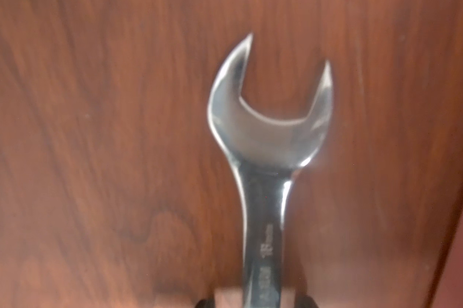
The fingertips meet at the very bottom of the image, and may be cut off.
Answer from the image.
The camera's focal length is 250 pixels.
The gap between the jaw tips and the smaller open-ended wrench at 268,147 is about 2 in.
